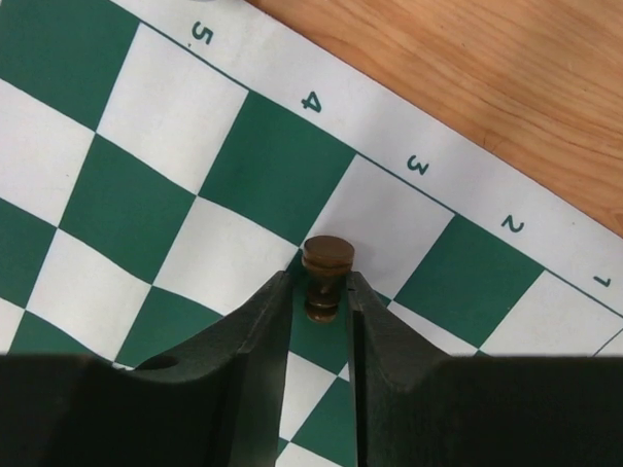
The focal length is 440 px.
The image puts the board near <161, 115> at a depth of 0.137 meters.
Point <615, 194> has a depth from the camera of 0.134 meters.
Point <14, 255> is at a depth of 0.159 meters.
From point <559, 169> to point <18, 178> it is 0.174 meters.
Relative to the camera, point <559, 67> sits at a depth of 0.123 meters.
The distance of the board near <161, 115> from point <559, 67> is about 0.120 meters.
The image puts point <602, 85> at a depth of 0.124 meters.
